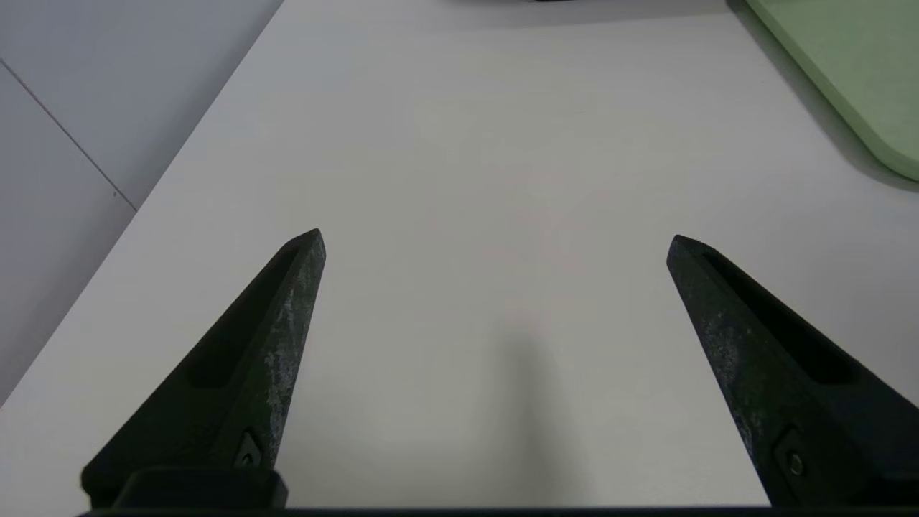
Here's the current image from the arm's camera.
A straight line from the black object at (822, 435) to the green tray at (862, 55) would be three hundred sixty-two millimetres long.
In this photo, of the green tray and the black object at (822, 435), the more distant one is the green tray.
